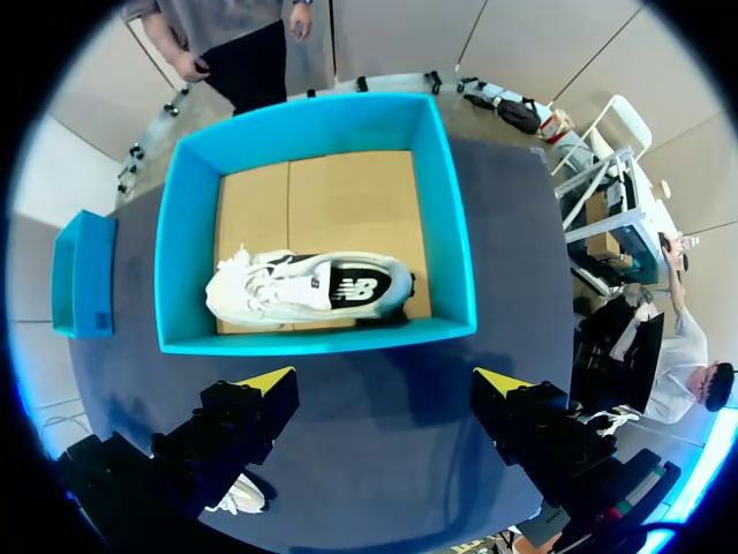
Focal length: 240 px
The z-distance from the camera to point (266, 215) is 35.2 cm.
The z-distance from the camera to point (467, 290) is 23.0 cm.
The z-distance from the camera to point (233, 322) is 28.5 cm.
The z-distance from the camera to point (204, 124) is 112.8 cm.
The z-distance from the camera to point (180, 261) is 25.0 cm.
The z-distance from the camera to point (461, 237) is 23.3 cm.
